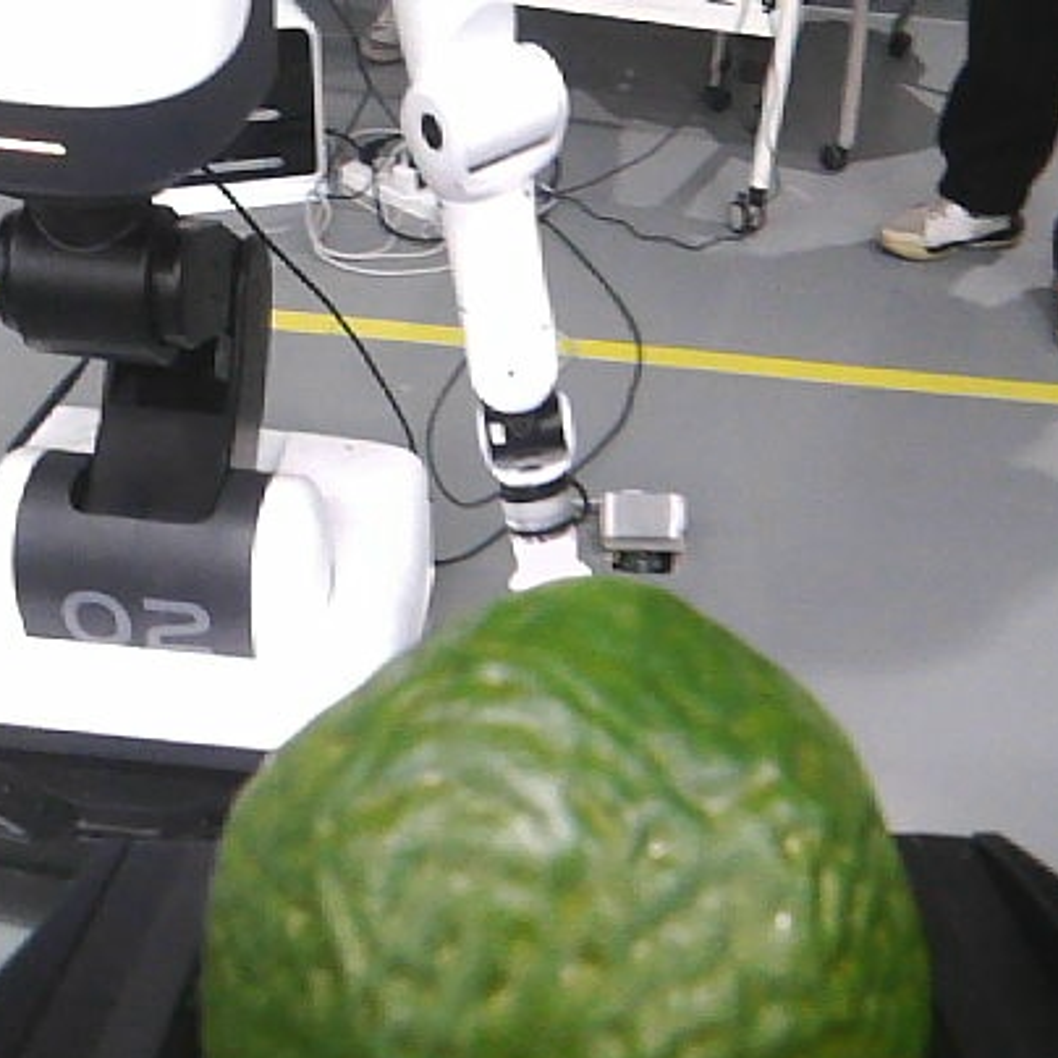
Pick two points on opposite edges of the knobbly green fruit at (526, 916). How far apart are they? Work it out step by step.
True size ≈ 5.0 cm
Endpoints: (210, 916), (917, 916)
Size in pixels = 917 - 210 = 707 px
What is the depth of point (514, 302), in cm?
97.7
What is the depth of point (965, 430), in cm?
217.1
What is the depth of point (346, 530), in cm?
136.0
